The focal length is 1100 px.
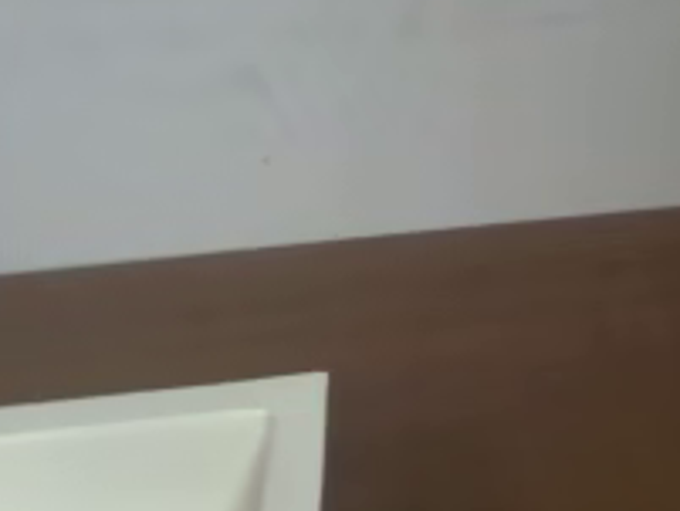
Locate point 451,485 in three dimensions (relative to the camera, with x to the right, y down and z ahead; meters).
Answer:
(0.043, 0.087, 0.408)

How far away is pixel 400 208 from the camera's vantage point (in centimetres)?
62.0

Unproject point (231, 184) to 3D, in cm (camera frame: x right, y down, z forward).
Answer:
(-5.7, -3.8, 61.8)

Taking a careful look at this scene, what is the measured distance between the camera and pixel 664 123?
59.8cm

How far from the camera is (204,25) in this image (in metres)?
0.586

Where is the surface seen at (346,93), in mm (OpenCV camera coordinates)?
(6, -86, 597)

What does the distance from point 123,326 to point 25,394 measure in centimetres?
6.6

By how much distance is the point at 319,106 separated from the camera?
0.600 m

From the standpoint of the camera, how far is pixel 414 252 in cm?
60.4

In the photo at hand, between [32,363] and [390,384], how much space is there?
0.587 feet

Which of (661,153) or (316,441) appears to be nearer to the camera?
(316,441)

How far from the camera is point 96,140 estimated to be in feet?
2.009

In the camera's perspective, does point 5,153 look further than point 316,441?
Yes

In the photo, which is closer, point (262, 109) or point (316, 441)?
point (316, 441)

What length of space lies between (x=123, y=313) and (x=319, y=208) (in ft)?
0.400

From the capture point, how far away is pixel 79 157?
0.616m

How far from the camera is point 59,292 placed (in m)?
0.611

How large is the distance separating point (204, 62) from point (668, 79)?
9.75 inches

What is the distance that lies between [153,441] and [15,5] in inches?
11.69

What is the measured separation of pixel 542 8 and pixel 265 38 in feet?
0.478

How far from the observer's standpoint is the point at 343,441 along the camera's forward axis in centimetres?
44.7
